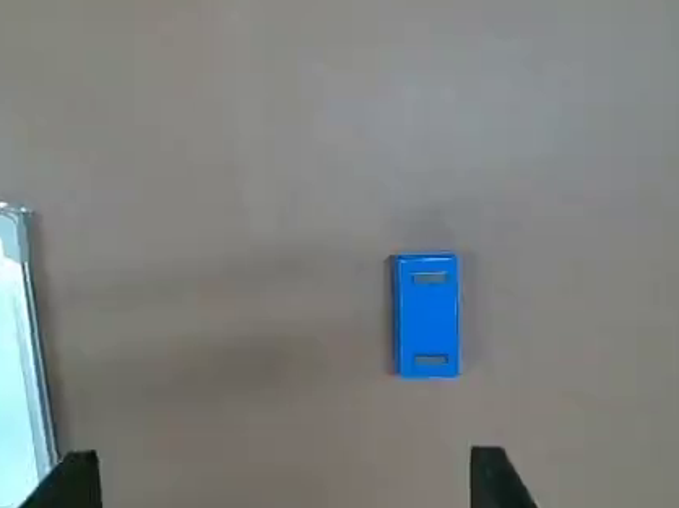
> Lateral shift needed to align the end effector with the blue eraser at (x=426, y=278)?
Best guess: 9.3 cm to the right.
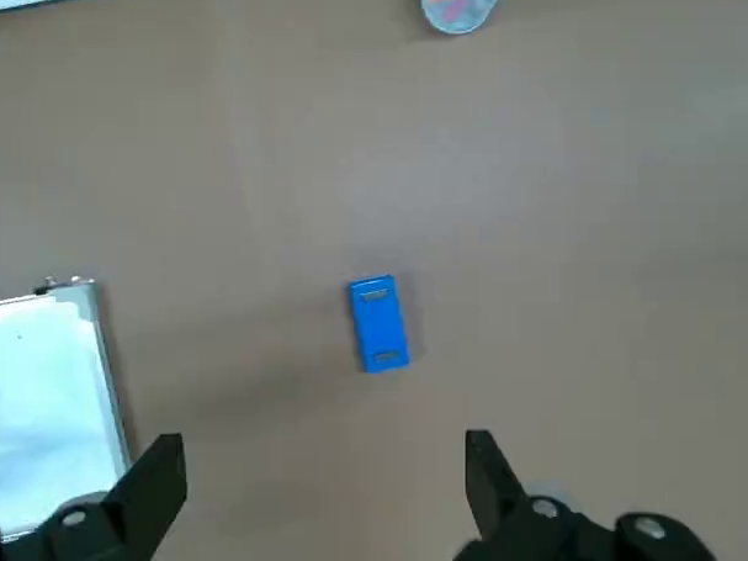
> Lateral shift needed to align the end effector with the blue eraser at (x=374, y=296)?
Best guess: 2.8 cm to the right.
